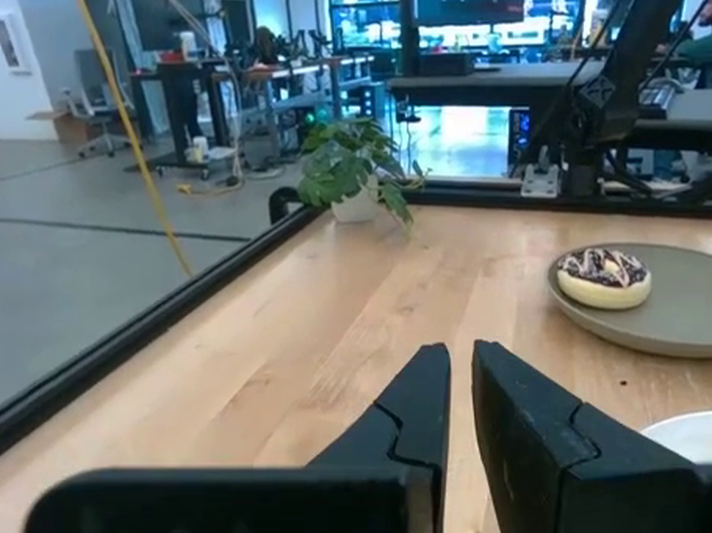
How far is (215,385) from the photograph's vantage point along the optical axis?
1.245 ft

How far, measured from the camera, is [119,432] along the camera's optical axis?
0.344 meters

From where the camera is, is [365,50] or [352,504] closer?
[352,504]

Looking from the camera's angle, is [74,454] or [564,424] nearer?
[564,424]

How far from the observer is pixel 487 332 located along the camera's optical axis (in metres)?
0.411

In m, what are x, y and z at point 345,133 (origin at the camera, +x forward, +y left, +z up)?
(0.662, 0.013, 0.173)

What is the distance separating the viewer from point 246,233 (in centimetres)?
269.8

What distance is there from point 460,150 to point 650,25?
260.6cm

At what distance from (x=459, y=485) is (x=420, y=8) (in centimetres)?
106.2

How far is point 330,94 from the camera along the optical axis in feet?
13.057

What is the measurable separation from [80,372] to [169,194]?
10.801 feet

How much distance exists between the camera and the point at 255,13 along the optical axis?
3780 millimetres

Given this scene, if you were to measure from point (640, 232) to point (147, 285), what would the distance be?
2.075 m

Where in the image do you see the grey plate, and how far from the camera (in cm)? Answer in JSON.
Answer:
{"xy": [686, 307], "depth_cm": 40.9}

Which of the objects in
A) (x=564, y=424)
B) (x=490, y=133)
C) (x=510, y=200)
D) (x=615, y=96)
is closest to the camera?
(x=564, y=424)

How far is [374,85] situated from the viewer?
13.369ft

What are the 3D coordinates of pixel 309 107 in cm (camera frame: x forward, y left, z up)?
(387.7, 34.5, 120.7)

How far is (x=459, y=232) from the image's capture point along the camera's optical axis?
0.622m
